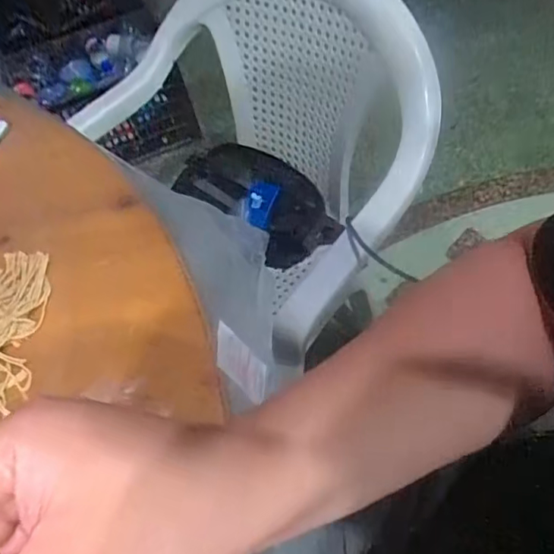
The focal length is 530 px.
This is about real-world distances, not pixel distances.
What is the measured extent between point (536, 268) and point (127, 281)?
0.299 m

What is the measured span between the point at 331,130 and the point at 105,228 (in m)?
0.456

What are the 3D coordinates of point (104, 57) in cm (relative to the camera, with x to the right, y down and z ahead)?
(-47.3, -60.2, 146.4)

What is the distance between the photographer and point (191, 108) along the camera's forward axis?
1.487 meters

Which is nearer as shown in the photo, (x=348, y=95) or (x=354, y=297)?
(x=348, y=95)

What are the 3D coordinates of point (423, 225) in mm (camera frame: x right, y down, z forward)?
(372, -130, 1359)

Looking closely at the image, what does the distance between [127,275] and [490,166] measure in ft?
5.081

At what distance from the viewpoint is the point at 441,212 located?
4.655 feet

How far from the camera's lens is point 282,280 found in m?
0.876

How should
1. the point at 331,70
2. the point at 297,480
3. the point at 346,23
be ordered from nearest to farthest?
1. the point at 297,480
2. the point at 346,23
3. the point at 331,70

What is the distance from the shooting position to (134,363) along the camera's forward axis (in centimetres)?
39.9

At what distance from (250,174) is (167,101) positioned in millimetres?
636

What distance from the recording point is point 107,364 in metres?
0.402

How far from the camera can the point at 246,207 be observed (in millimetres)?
922

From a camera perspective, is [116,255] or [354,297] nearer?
[116,255]

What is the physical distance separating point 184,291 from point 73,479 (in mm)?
252

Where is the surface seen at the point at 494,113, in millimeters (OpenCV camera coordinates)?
(636, -478, 1561)

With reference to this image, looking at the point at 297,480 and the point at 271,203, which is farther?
the point at 271,203

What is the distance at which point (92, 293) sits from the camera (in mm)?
432

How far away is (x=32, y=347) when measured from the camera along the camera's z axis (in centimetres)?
41.6

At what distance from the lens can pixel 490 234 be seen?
1.414 m

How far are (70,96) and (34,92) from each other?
10.1 cm

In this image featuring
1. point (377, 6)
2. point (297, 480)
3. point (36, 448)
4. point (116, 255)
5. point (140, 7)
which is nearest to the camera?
point (36, 448)
